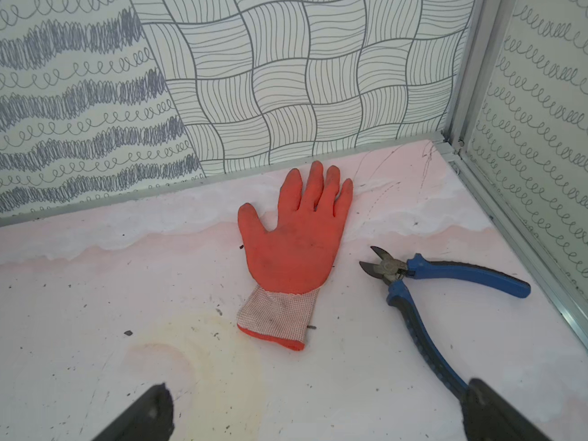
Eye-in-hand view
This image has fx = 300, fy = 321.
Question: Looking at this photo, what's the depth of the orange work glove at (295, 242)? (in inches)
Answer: roughly 12.8 inches

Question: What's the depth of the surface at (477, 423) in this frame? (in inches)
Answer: roughly 3.3 inches

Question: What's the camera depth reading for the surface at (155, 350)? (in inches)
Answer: roughly 11.5 inches

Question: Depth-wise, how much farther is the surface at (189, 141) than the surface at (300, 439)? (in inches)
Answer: roughly 7.9 inches

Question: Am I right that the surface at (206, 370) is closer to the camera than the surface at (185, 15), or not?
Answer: yes

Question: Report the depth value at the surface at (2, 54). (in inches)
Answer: roughly 13.2 inches

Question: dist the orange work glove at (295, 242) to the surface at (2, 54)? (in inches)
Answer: roughly 14.0 inches

